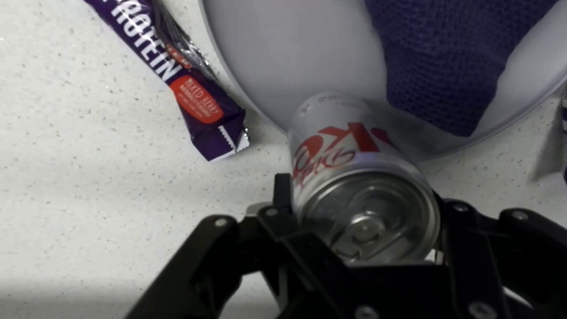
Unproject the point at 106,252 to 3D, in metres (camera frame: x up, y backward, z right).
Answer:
(-0.092, -0.307, -0.170)

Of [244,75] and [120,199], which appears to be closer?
[244,75]

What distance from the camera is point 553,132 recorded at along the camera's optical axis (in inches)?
10.38

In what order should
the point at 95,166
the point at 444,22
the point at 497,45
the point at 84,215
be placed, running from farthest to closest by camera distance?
the point at 84,215 > the point at 95,166 > the point at 497,45 > the point at 444,22

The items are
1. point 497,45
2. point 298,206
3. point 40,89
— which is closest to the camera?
point 298,206

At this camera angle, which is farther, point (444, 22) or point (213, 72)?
point (213, 72)

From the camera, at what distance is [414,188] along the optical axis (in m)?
0.126

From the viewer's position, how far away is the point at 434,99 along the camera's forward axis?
0.190 meters

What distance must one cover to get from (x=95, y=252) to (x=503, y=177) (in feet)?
1.244

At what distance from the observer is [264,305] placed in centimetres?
35.4

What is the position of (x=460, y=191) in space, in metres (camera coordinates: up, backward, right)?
(-0.032, -0.289, 0.156)

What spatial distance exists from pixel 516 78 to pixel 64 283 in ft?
1.437

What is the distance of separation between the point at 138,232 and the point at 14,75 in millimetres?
155

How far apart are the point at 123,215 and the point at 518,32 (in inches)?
12.91

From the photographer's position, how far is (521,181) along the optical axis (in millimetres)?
287

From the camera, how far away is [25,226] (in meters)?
0.288

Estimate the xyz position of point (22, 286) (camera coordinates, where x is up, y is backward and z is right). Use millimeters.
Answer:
(-131, -324, -265)

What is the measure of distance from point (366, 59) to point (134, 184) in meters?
0.211

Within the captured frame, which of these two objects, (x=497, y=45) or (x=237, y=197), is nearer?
(x=497, y=45)

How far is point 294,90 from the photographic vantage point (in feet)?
0.759

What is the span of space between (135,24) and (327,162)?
141 millimetres

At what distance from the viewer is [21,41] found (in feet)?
0.704

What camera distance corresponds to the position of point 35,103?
0.770ft
